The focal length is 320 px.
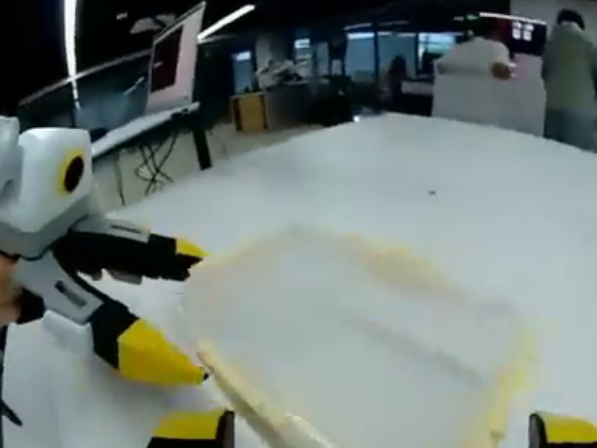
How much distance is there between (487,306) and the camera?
8.47 inches

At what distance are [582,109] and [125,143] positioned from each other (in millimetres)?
2405

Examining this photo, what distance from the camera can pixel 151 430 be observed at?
0.558 feet

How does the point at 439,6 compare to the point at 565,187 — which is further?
the point at 439,6

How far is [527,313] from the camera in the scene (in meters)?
0.197

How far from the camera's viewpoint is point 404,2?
3.984 m

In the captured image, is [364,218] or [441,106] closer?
[364,218]

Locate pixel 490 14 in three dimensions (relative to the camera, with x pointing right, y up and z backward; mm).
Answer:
(1584, 2072, -2192)

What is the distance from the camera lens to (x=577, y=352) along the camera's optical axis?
0.496ft

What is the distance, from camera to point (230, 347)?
0.227 meters

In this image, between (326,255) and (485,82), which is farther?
(485,82)

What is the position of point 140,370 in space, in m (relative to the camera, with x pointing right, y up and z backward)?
(-0.085, -0.069, -0.141)

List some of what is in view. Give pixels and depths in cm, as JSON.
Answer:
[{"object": "blurred container", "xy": [355, 353], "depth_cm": 20.3}]

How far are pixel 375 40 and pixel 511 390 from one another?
16.842 ft

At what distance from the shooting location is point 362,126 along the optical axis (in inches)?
35.50

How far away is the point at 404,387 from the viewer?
0.170 m

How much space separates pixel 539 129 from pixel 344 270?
1.148m

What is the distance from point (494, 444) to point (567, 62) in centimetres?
238.5
